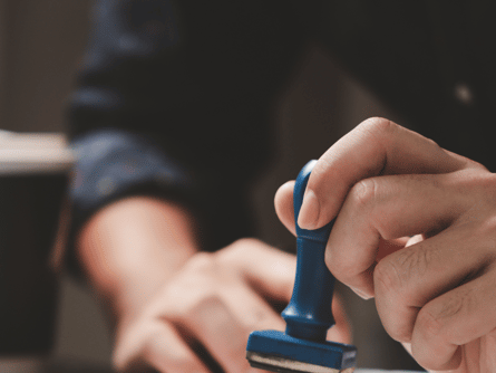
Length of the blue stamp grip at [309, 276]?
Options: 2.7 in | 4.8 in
2.7 in
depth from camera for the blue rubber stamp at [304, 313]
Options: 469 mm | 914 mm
469 mm
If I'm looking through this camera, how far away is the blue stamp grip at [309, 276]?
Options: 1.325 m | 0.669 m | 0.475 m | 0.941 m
0.475 m
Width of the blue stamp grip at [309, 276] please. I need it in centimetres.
1.4 cm
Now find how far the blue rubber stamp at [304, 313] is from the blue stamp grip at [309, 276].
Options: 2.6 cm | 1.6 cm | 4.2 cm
1.6 cm
